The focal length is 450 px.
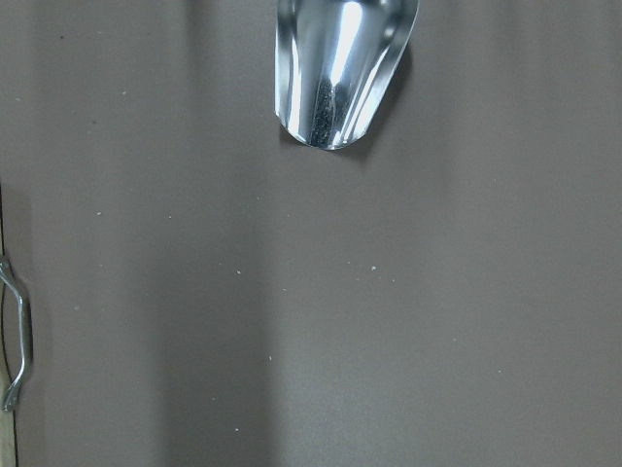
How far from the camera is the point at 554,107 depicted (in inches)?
13.35

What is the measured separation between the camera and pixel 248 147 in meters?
0.347

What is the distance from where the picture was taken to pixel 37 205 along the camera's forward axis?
35.1 centimetres

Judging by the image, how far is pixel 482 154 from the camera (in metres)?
0.340

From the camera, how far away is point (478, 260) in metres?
0.339

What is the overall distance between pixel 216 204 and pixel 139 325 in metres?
0.110

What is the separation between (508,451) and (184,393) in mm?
249

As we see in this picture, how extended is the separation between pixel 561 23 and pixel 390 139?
15.7cm

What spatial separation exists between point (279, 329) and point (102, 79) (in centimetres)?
23.9

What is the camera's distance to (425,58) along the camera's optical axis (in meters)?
0.343

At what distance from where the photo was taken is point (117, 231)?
349mm

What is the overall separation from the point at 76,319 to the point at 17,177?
121 millimetres

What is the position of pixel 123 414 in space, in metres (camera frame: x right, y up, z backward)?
(-0.145, -0.141, -0.346)

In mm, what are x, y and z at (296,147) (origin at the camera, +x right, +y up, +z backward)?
(-12, 65, -346)

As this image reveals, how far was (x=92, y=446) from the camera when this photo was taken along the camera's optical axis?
13.66 inches

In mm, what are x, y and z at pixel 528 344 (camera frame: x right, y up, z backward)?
(162, -85, -337)

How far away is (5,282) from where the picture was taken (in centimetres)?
34.3

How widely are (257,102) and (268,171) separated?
5.4 centimetres
